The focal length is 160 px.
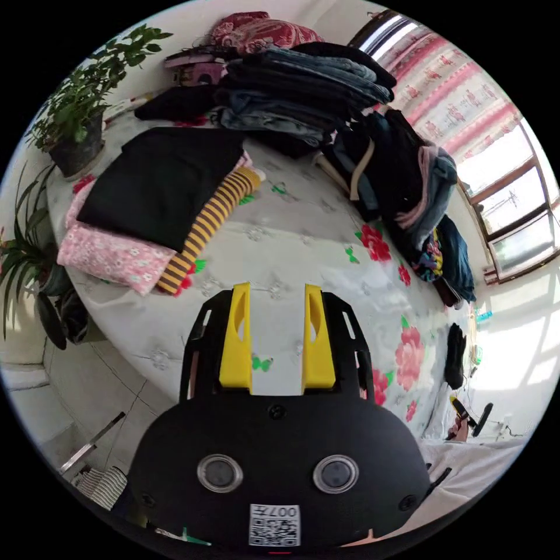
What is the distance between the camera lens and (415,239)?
1.320 ft

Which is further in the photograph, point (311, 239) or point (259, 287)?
point (311, 239)

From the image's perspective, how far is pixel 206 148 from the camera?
0.200 metres

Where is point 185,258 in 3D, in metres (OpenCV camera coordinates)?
(-0.137, -0.038, 0.209)

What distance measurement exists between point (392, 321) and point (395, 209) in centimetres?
31.7

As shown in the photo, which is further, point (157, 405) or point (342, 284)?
point (342, 284)

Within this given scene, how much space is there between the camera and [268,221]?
0.306 meters

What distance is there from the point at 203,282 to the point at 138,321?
11.9 centimetres

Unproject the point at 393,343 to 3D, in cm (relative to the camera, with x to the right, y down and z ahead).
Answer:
(27.6, 14.2, 33.3)

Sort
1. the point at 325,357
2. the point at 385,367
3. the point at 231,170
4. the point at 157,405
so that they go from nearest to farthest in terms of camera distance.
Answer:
1. the point at 325,357
2. the point at 157,405
3. the point at 231,170
4. the point at 385,367

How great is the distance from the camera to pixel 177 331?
0.201 meters

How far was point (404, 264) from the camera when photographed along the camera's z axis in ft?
1.507

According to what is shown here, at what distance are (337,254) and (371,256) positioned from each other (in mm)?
127

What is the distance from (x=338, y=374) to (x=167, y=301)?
0.789 ft

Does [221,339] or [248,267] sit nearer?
[221,339]

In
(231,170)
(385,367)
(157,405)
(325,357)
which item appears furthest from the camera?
(385,367)

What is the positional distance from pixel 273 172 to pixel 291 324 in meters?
0.352

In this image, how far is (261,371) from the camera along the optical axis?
0.750ft

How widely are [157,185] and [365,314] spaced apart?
445mm

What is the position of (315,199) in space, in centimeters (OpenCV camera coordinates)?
(8.5, -21.6, 37.3)

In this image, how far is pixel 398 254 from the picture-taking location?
0.457 meters

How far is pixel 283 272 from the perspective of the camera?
0.945 feet

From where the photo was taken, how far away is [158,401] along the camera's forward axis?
0.526 feet
